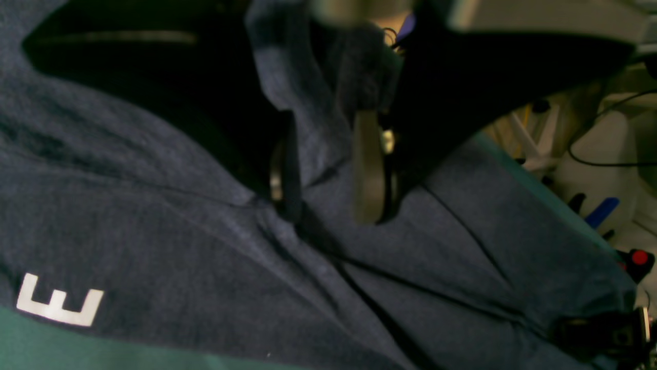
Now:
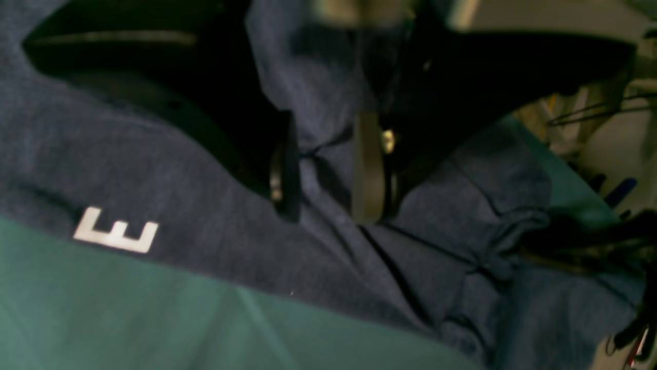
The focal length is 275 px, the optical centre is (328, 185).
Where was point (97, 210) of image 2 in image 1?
[35, 278]
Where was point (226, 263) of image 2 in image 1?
[188, 329]
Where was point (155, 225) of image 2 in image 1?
[99, 292]
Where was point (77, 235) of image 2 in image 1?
[18, 306]
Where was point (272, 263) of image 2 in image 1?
[245, 323]
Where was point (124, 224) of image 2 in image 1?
[63, 293]
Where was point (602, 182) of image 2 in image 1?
[581, 202]
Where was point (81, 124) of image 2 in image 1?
[16, 179]
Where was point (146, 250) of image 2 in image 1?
[89, 322]
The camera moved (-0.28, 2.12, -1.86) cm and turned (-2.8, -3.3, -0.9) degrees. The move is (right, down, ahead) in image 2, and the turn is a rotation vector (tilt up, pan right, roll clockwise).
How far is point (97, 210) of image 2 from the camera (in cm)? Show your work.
In image 1: (35, 278)
Lens distortion: small
Corrected for the turn = (35, 278) rotated by (2.8, 3.3, 0.9) degrees = (69, 254)
Shift in y = 254 − 210 = 44 px
Pixels from centre = 254 − 185 = 69 px
Depth = (focal length × move down − pixels from centre × move ahead) / shift = (275 × 2.12 − 69 × (-1.86)) / 44 = (583 − (-128.34)) / 44 = 711.34 / 44 = 16.2 cm
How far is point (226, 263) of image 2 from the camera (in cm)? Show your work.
In image 1: (188, 329)
Lens distortion: small
Corrected for the turn = (188, 329) rotated by (2.8, 3.3, 0.9) degrees = (208, 307)
Shift in y = 307 − 263 = 44 px
Pixels from centre = 307 − 185 = 122 px
Depth = (focal length × move down − pixels from centre × move ahead) / shift = (275 × 2.12 − 122 × (-1.86)) / 44 = (583 − (-226.92)) / 44 = 809.92 / 44 = 18.4 cm
